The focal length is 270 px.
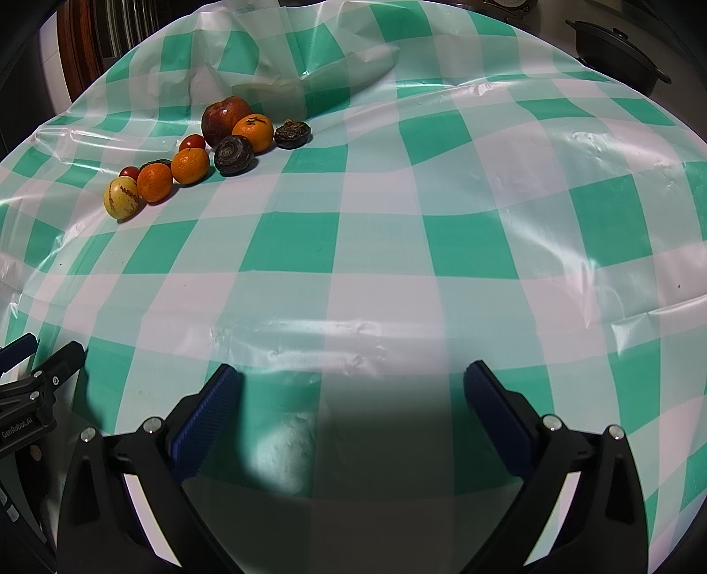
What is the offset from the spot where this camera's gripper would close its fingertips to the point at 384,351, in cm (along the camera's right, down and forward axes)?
(1.3, -1.0, -0.7)

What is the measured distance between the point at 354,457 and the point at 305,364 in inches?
1.83

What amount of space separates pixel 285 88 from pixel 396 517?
14.23 inches

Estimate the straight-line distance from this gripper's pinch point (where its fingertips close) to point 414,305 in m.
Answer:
0.043

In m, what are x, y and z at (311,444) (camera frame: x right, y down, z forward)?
(-0.017, 0.062, 0.098)

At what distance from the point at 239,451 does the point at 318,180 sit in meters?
0.195

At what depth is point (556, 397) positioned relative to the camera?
101 millimetres

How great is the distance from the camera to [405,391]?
0.363ft

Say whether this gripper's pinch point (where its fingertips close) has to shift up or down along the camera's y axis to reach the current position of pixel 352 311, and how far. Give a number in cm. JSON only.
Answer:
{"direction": "up", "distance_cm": 2.7}

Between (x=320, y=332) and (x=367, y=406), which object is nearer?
(x=367, y=406)

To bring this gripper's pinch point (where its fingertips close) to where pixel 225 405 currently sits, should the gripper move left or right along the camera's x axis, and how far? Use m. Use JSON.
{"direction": "left", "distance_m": 0.052}

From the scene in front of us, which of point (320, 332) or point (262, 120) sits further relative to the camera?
point (262, 120)

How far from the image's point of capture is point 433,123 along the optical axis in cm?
19.3

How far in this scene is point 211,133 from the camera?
9.37 inches

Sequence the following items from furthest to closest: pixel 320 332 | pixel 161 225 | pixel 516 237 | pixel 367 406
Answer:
pixel 161 225, pixel 516 237, pixel 320 332, pixel 367 406

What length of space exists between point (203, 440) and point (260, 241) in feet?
0.411

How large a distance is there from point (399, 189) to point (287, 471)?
0.636ft

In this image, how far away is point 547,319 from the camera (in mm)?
126

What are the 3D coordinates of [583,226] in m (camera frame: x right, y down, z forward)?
(0.153, -0.044, 0.129)

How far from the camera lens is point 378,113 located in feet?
0.750

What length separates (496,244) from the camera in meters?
0.158

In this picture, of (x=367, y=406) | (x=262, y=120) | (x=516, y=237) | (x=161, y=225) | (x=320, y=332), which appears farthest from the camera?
(x=262, y=120)

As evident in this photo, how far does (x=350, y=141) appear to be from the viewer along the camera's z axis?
0.792ft

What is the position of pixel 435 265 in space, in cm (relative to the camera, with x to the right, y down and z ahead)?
(4.7, -1.5, 15.1)

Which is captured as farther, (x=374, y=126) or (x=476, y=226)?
(x=374, y=126)

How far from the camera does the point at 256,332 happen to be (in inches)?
5.04

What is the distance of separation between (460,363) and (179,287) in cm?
16.5
